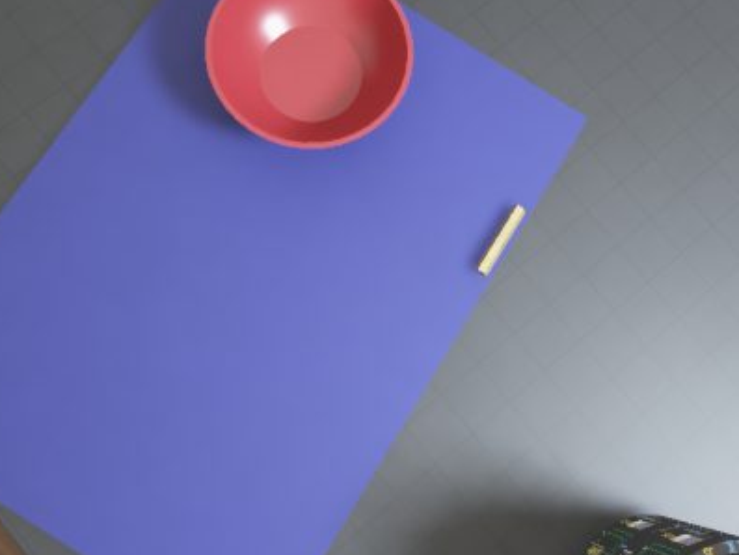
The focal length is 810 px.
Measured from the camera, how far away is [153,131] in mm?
468

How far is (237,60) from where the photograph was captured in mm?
464

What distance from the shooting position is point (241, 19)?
0.46 metres

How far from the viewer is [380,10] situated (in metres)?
0.46

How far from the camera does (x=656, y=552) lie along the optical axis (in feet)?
1.20

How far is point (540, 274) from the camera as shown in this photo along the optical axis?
46.7 cm
